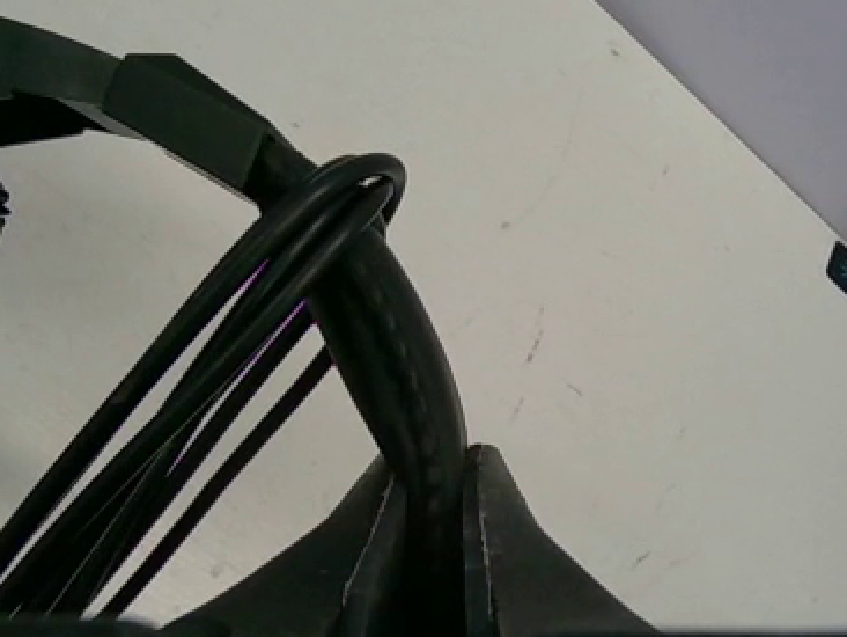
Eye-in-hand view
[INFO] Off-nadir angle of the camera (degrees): 30°
